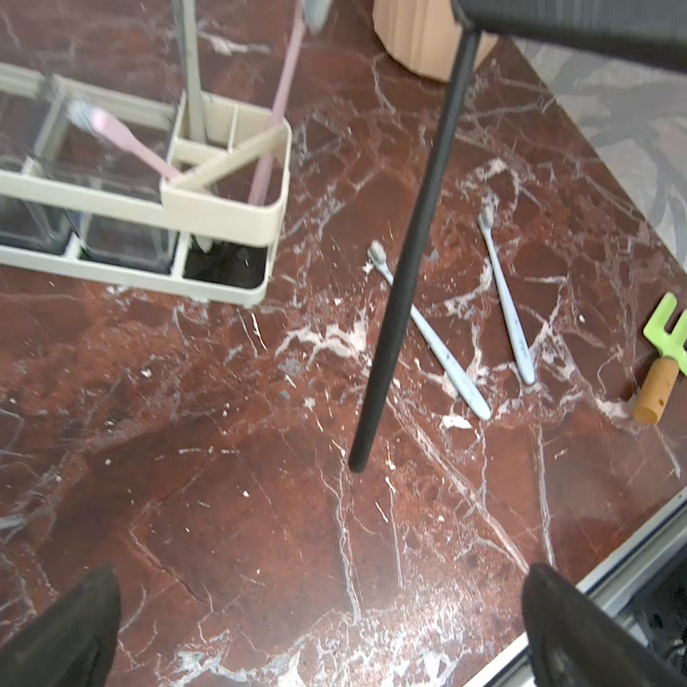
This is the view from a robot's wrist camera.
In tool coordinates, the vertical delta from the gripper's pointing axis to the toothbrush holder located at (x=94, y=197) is 5.9cm up.
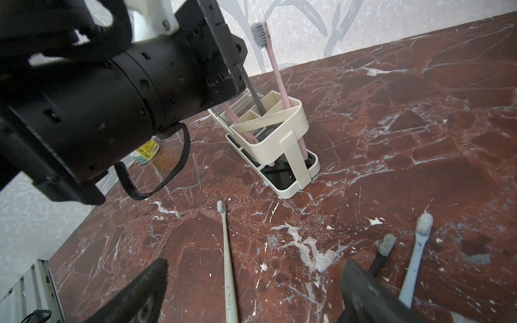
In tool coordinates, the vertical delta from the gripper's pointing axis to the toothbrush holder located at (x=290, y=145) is 0.6cm up.
